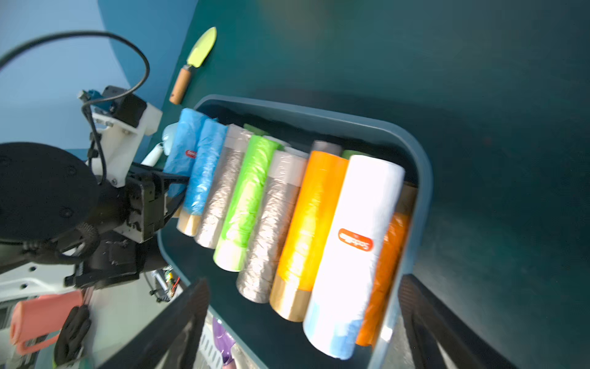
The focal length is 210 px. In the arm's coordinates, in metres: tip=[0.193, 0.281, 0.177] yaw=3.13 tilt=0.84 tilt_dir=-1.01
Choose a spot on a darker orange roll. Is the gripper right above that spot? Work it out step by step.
Darker orange roll: at (385, 272)
Where the gripper would land: (353, 267)
Error right in the image ≈ 0.017 m
Error up in the image ≈ -0.007 m
Image right, in the arm's axes = (cos(yaw), sin(yaw)) = (cos(3.13), sin(3.13)) = (-1.000, 0.012)
Image up, in the arm's axes = (-sin(yaw), cos(yaw)) = (-0.012, -1.000)
Move = error right × image right + error up × image up = 0.017 × (-1.000, 0.012) + (-0.007) × (-0.012, -1.000) = (-0.017, 0.007) m
Goal = tip + move = (0.193, 0.281) + (-0.017, 0.007) = (0.176, 0.288) m
Length of the move = √((-0.017)² + 0.007²) = 0.018 m
Lined up (within 0.02 m)? 0.018 < 0.02, so yes
